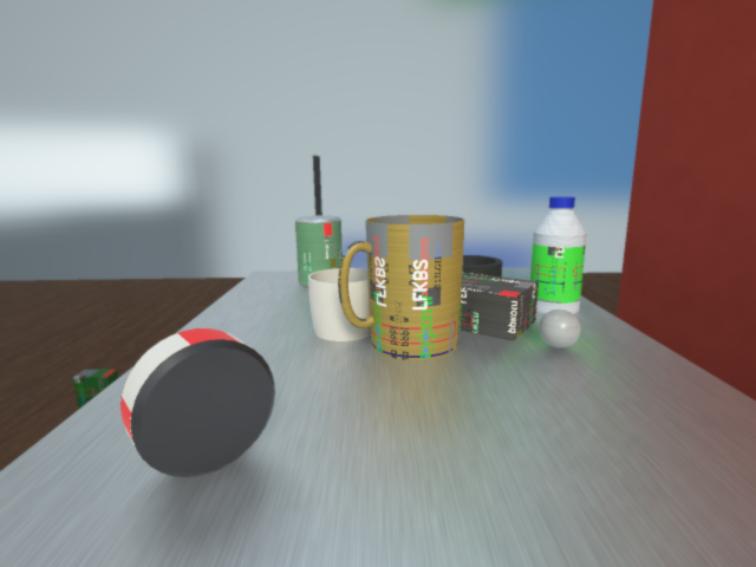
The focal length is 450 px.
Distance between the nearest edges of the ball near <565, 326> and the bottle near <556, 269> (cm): 9.5
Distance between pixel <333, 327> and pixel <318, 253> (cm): 24.2
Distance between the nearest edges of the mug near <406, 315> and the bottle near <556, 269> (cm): 15.1
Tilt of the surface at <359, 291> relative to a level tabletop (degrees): 90
